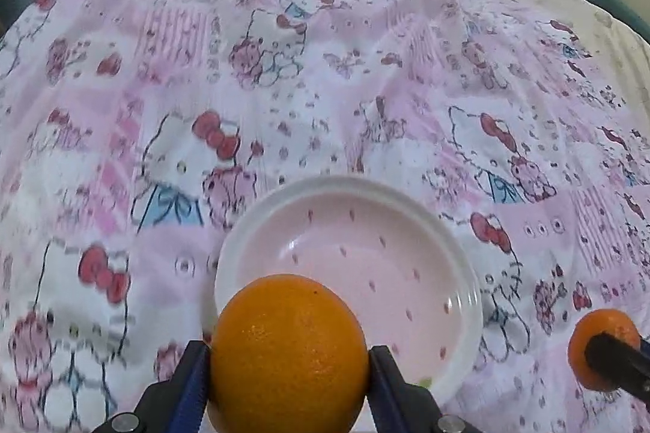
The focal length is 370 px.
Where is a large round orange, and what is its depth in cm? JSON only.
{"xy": [289, 355], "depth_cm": 9.8}
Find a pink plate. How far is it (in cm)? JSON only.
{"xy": [349, 233], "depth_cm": 30.1}
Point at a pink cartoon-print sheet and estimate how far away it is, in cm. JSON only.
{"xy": [206, 67], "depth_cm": 36.6}
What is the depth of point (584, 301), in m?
0.292
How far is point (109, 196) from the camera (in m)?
0.266
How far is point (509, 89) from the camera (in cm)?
39.8
